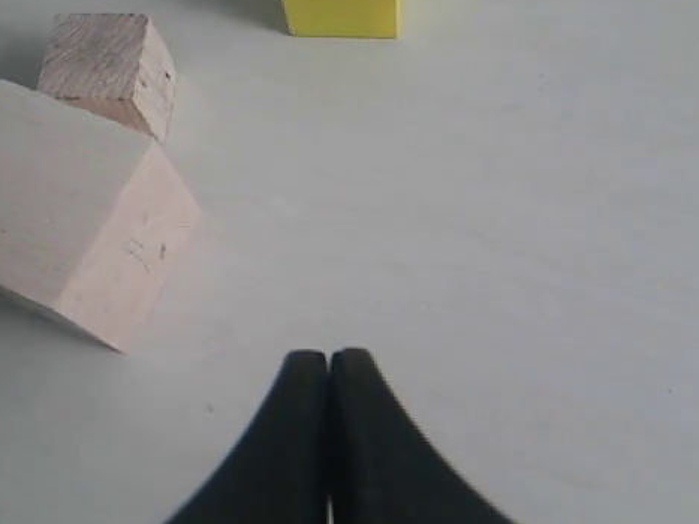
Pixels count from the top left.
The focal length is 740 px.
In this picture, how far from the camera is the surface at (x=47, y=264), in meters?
Roughly 0.282m from the viewpoint.
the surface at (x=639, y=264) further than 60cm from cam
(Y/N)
N
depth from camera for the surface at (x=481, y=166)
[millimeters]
It's roughly 370mm from the lens.
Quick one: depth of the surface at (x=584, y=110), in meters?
Roughly 0.377m.
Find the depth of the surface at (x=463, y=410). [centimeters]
Estimated at 33.1cm.
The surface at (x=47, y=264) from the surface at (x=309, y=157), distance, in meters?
It's about 0.147m.
